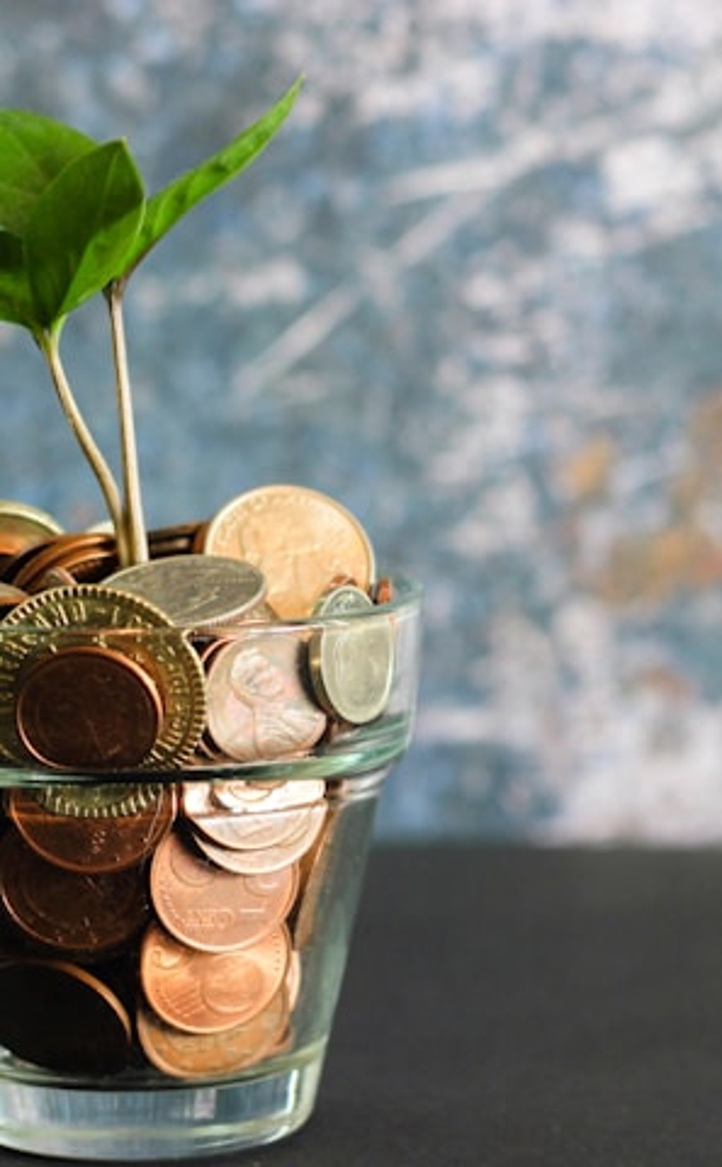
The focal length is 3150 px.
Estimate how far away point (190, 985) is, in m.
0.409
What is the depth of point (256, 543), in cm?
43.9
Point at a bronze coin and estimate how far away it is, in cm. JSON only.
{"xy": [93, 832], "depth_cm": 40.3}
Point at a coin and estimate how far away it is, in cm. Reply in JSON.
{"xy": [292, 543], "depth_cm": 44.1}
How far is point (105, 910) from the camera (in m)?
0.404
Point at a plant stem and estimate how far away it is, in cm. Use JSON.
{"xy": [127, 431], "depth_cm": 42.7}
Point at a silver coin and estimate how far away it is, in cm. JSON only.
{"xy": [195, 587], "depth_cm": 41.1}
